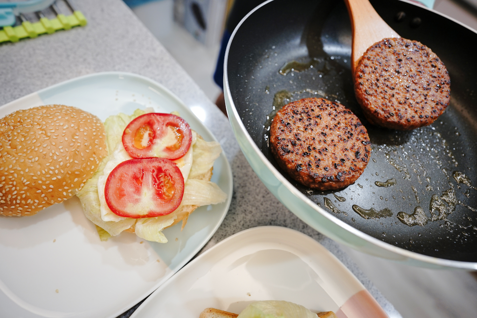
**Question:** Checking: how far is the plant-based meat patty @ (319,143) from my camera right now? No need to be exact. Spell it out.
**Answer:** Two hundred eighty-four millimetres.

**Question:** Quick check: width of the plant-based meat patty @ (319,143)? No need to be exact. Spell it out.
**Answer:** Ninety-three millimetres.

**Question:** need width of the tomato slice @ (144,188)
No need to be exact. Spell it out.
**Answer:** Sixty-nine millimetres.

